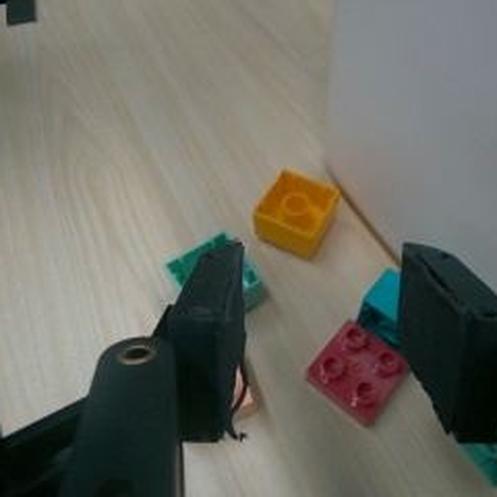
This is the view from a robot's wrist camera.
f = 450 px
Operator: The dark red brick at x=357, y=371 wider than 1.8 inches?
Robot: No.
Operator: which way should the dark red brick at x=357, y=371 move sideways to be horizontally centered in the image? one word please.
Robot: Left.
